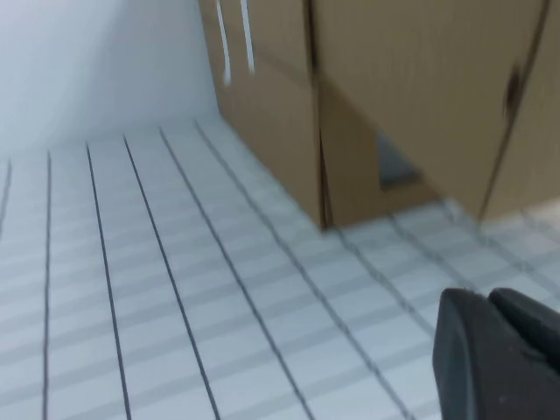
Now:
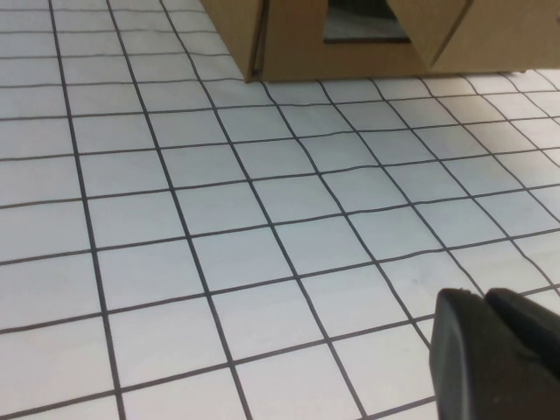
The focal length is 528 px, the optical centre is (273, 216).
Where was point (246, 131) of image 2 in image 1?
[332, 282]
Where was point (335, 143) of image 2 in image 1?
[416, 273]
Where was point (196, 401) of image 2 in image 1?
out of view
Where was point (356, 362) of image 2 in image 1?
out of view
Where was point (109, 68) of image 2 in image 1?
[207, 254]
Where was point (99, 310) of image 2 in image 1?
out of view
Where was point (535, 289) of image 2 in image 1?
out of view
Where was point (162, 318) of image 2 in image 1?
out of view
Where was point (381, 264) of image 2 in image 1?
hidden
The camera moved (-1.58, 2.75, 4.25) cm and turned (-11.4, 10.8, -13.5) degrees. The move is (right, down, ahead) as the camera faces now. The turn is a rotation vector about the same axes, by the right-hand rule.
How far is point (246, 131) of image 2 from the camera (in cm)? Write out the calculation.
Match in image 1: (332, 282)
Lens distortion: small
Without the rotation = (332, 282) rotated by (11.4, -10.8, 13.5) degrees = (228, 177)
Disparity in y = 177 − 131 = 46 px
Pixels from centre = 177 − 216 = -39 px
Depth = (focal length × move down − pixels from centre × move ahead) / disparity = (528 × 2.75 − (-39) × 4.25) / 46 = (1452 − (-165.75)) / 46 = 1617.75 / 46 = 35.2 cm
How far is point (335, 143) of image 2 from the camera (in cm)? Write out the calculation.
Match in image 1: (416, 273)
Lens distortion: small
Without the rotation = (416, 273) rotated by (11.4, -10.8, 13.5) degrees = (309, 187)
Disparity in y = 187 − 143 = 44 px
Pixels from centre = 187 − 216 = -29 px
Depth = (focal length × move down − pixels from centre × move ahead) / disparity = (528 × 2.75 − (-29) × 4.25) / 44 = (1452 − (-123.25)) / 44 = 1575.25 / 44 = 35.8 cm
